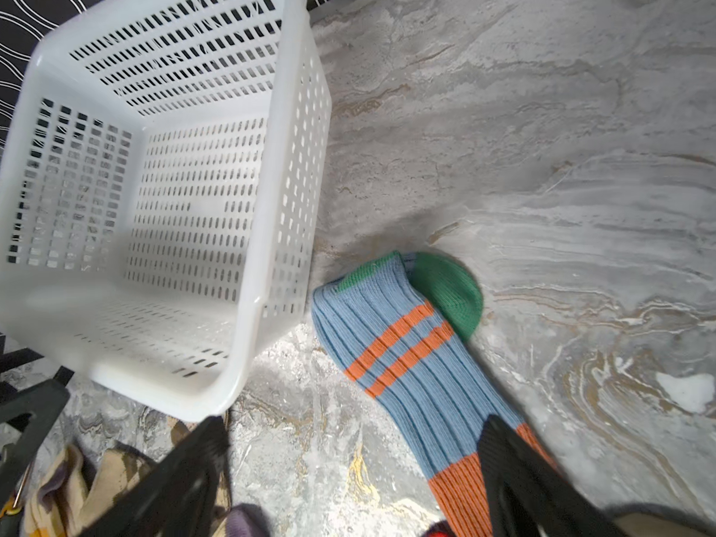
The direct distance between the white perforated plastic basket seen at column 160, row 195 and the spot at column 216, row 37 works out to 17.7 cm.
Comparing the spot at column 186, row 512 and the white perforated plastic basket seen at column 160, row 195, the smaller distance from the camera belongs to the spot at column 186, row 512.
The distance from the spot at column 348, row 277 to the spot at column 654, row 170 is 18.4 cm.
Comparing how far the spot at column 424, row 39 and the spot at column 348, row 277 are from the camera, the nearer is the spot at column 348, row 277.
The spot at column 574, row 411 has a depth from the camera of 17.1 cm.
